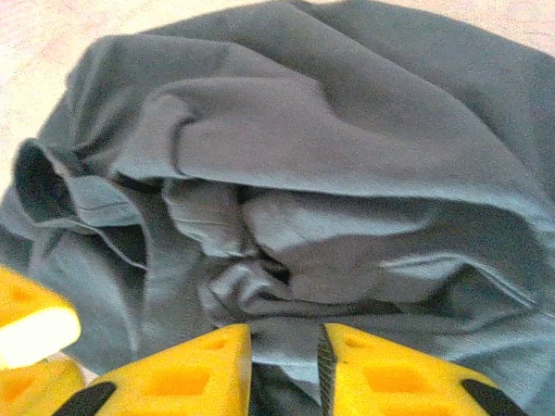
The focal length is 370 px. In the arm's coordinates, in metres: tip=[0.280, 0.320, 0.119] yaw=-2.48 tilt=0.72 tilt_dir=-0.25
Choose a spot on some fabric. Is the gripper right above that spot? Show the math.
Fabric: pixel (286, 167)
Going straight down, the gripper lands at: (367, 299)
Offset right in the picture ≈ -0.013 m
Offset up in the picture ≈ 0.052 m
Picture right, in the arm's axes = (cos(yaw), sin(yaw)) = (cos(-2.48), sin(-2.48)) = (-0.789, -0.614)
Picture up, in the arm's axes = (-sin(yaw), cos(yaw)) = (0.614, -0.789)
Move = offset right × picture right + offset up × picture up = -0.013 × (-0.789, -0.614) + 0.052 × (0.614, -0.789) = (0.042, -0.033) m
Target = tip + move = (0.280, 0.320) + (0.042, -0.033) = (0.322, 0.287) m
Length of the move = √(0.042² + (-0.033)²) = 0.053 m
Lined up (within 0.02 m)? 0.053 ≥ 0.02, so no
